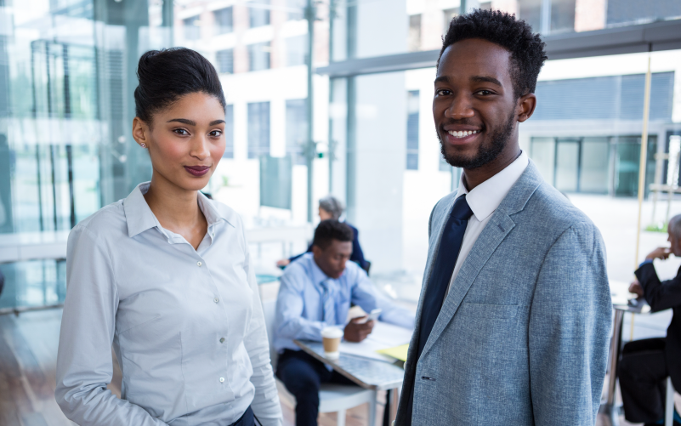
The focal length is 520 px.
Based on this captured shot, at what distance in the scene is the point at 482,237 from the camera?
1.07 metres

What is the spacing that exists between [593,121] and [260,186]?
12.2 feet

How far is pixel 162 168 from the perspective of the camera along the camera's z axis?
3.99ft

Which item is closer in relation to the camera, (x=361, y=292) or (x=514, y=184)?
(x=514, y=184)

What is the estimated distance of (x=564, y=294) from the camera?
918 millimetres

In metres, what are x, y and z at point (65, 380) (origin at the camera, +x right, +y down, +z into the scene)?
(-0.57, 0.35, 1.08)

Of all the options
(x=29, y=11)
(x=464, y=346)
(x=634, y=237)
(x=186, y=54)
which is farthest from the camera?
(x=29, y=11)

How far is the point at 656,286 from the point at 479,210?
2.51 metres

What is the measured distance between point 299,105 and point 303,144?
0.49 meters

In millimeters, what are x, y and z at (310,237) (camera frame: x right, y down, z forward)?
(-367, 304, 6426)

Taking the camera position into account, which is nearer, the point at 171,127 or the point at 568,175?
the point at 171,127

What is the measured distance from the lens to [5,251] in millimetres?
5230

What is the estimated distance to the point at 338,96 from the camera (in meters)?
6.62

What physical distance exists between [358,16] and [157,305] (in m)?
5.98

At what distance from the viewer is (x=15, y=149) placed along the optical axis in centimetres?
529

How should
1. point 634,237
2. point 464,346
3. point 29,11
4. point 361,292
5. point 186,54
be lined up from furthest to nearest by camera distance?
point 29,11
point 634,237
point 361,292
point 186,54
point 464,346

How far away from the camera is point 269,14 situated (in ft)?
20.9

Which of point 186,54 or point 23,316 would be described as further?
point 23,316

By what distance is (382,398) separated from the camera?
3.61 meters

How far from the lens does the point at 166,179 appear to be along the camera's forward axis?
4.11ft

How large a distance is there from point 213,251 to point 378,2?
19.0ft

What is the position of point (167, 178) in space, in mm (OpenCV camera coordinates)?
(-410, -81, 1238)

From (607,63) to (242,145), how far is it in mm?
4000
